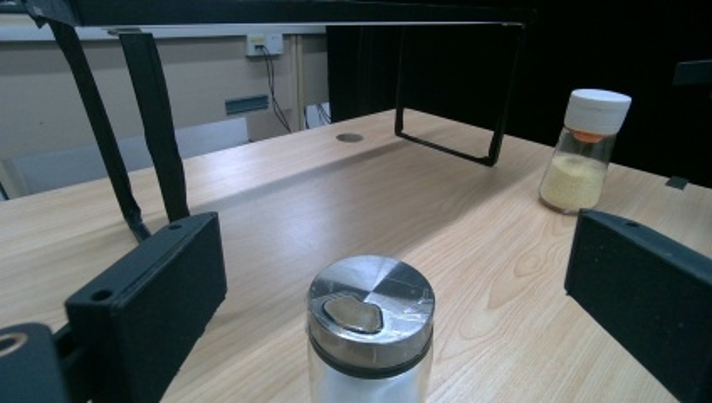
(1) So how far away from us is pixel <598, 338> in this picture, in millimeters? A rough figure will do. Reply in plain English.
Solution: Roughly 292 millimeters from the viewpoint.
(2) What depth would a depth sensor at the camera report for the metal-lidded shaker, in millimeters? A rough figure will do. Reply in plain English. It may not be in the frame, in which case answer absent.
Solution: Roughly 152 millimeters.
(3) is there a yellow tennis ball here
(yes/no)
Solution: No.
